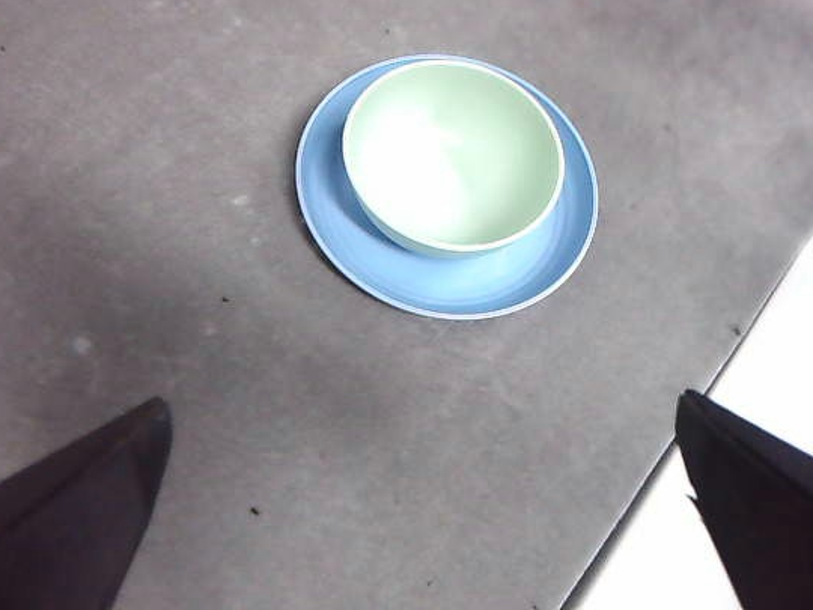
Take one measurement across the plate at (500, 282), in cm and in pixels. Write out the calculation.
Real size ~ 20.0 cm
Opposite edges: (297, 186), (596, 186)
Size in the image = 596 - 297 = 299 px
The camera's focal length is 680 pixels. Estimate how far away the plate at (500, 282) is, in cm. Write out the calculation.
Distance from the camera = focal length * real size / size in the image = 680 * 20.0 / 299 = 45.5 cm
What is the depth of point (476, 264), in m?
0.446
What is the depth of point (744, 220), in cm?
49.9
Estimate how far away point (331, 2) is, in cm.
53.0
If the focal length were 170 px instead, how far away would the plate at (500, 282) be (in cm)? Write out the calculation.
Distance from the camera = focal length * real size / size in the image = 170 * 20.0 / 299 = 11.4 cm
